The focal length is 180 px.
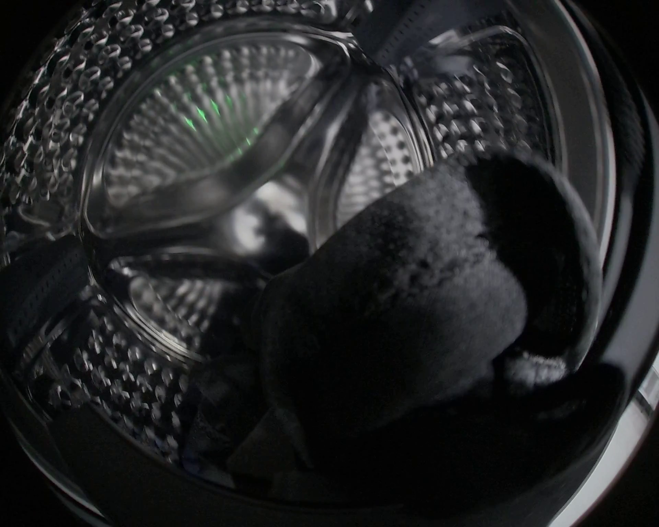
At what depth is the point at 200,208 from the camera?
5.75 inches

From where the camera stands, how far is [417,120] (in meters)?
0.20

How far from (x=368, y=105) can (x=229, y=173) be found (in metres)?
0.18

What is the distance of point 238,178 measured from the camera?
141mm

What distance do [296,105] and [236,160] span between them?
82 millimetres

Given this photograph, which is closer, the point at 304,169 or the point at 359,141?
the point at 304,169

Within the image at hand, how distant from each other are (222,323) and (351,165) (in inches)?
11.45

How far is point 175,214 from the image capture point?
0.466 feet

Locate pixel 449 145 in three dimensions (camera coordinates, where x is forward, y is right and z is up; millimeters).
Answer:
(189, 166, 162)

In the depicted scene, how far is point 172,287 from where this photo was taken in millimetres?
178

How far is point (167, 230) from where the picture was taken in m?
0.15

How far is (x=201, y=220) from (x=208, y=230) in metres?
0.01

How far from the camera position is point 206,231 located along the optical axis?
0.15 meters

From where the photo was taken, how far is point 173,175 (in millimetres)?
124

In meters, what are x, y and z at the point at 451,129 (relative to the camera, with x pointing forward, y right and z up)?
(0.170, 0.159, 0.174)

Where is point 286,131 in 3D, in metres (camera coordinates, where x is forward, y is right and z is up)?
(0.144, -0.041, 0.125)

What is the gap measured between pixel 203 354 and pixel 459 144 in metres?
0.48

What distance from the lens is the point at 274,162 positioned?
0.15m

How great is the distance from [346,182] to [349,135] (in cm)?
5.8

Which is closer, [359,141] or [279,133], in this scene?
[279,133]
